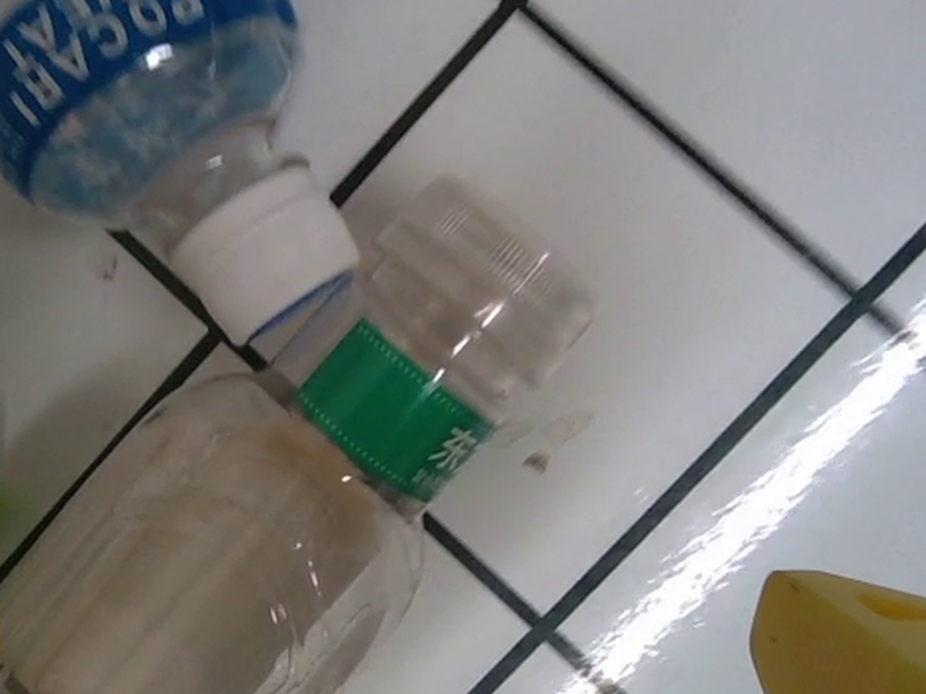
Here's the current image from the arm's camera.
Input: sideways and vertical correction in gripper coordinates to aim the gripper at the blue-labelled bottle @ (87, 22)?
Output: left: 4.4 cm; up: 6.1 cm
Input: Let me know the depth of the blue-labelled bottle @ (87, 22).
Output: 11.8 cm
